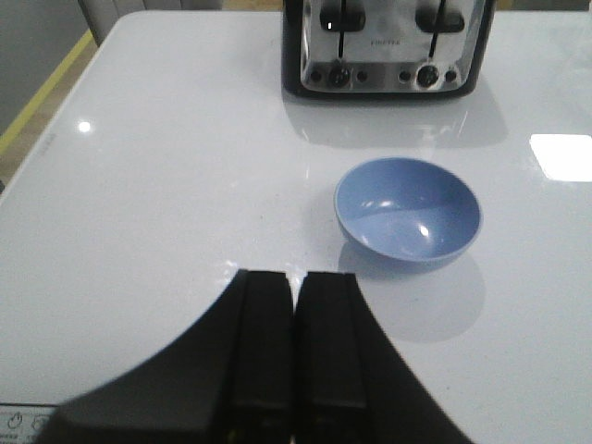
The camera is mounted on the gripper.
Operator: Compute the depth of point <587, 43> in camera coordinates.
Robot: Looking through the camera, point <587, 43> is about 0.727 meters away.
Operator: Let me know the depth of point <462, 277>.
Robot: The camera sees point <462, 277> at a depth of 0.432 meters.
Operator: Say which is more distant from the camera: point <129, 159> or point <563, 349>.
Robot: Of the two, point <129, 159> and point <563, 349>, the farther is point <129, 159>.
